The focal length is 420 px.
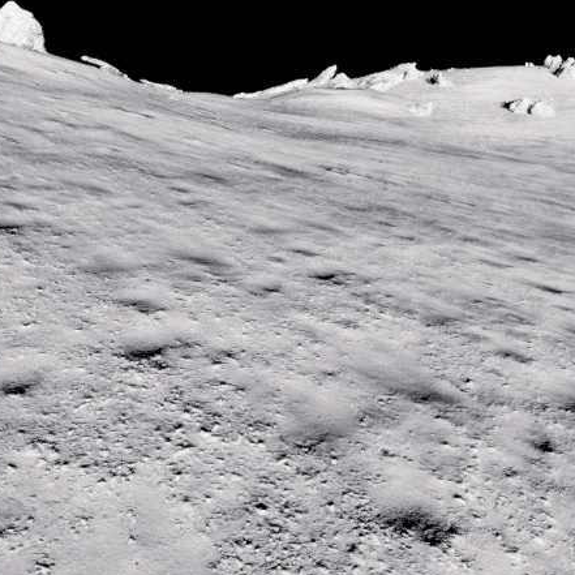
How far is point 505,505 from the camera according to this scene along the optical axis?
4431mm

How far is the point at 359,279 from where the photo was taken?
8438 mm

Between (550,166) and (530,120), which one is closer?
(550,166)

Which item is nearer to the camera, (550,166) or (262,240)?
(262,240)

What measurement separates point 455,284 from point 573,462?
4.58m

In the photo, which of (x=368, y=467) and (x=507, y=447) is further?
(x=507, y=447)

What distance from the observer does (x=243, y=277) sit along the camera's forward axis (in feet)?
24.3

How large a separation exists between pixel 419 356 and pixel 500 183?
20475 millimetres

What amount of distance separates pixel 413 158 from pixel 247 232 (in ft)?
65.5

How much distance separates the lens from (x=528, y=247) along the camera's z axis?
43.0 ft

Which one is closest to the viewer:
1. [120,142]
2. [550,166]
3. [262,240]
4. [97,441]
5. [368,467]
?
[97,441]

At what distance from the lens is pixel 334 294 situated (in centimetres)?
765

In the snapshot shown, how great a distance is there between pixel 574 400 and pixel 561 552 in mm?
2897

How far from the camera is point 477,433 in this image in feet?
17.3

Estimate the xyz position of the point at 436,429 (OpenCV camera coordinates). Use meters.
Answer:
(1.69, 1.60, 5.17)

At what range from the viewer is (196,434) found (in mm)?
4203

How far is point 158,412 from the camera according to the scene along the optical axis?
4.31 metres

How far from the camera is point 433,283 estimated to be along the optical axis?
9.11 m

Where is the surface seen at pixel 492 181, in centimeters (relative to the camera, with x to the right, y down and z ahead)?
(1102, -584, 2317)

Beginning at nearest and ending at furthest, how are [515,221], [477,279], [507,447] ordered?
[507,447]
[477,279]
[515,221]

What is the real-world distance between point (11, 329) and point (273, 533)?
3699 mm

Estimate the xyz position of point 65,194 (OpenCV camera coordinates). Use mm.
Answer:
(-4967, -2083, 8795)

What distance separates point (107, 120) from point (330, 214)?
11473 mm
